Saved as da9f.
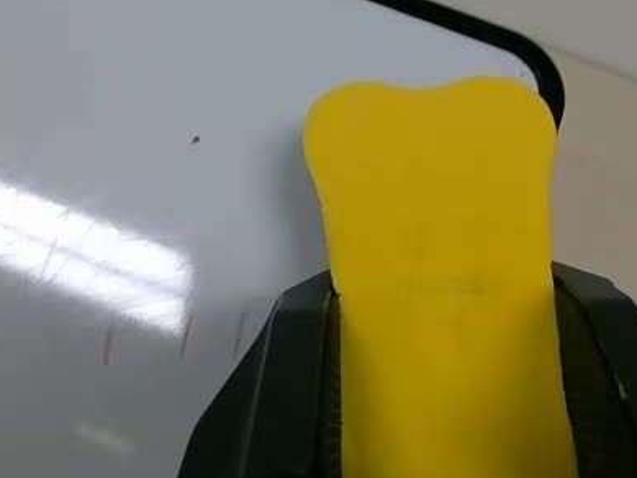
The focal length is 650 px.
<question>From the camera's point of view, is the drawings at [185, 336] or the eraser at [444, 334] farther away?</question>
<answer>The drawings.</answer>
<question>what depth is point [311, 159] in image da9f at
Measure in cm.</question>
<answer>9.7 cm.</answer>
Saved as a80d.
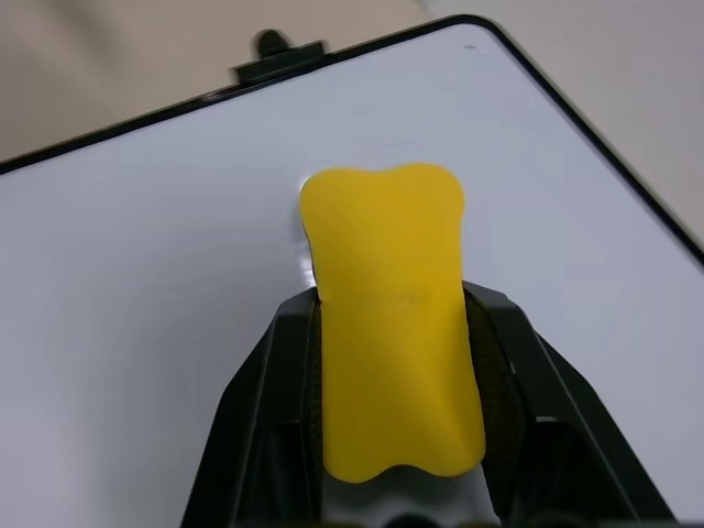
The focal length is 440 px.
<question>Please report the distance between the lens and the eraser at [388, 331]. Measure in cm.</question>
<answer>8.6 cm.</answer>
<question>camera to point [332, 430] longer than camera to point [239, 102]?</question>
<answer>No.</answer>
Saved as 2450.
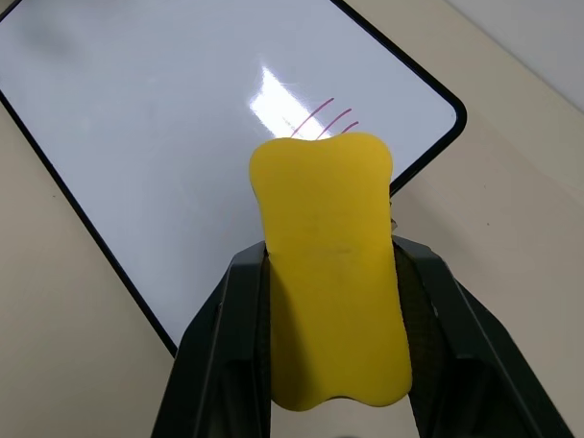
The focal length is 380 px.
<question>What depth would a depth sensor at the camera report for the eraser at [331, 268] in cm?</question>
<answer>8.8 cm.</answer>
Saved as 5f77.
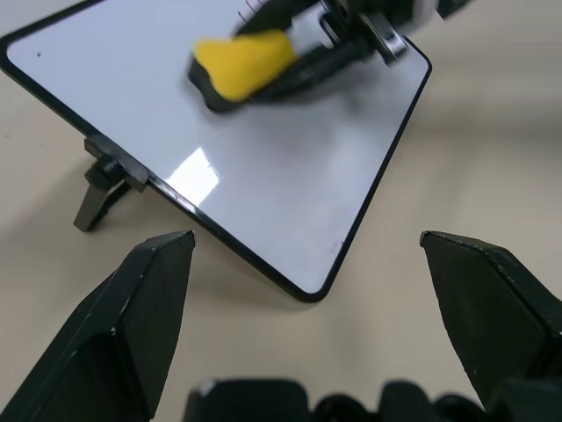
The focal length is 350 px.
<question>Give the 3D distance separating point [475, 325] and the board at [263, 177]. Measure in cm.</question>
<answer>12.9 cm.</answer>
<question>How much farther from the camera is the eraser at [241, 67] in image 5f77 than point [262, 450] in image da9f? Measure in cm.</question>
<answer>12.5 cm.</answer>
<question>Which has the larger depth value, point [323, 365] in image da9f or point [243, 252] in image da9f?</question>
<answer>Point [243, 252] in image da9f.</answer>
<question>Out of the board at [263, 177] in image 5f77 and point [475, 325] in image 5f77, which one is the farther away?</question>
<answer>The board at [263, 177] in image 5f77.</answer>
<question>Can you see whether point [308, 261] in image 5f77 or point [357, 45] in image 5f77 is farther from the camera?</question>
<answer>Point [357, 45] in image 5f77.</answer>
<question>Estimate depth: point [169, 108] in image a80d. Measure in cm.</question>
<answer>12.3 cm.</answer>
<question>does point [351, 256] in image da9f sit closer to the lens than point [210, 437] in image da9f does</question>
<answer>No.</answer>
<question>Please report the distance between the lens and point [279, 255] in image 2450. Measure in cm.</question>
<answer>9.1 cm.</answer>
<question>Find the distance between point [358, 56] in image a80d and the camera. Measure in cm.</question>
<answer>13.2 cm.</answer>
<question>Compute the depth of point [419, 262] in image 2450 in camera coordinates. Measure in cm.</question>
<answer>8.1 cm.</answer>
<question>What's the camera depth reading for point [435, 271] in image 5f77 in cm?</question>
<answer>9.6 cm.</answer>
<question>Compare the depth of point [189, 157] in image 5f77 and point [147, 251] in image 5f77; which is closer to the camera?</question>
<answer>Point [147, 251] in image 5f77.</answer>
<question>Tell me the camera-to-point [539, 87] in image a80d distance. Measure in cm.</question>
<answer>12.8 cm.</answer>
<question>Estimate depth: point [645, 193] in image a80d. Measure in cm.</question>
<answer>11.2 cm.</answer>
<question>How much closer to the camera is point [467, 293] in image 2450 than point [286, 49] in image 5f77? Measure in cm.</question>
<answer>13.1 cm.</answer>
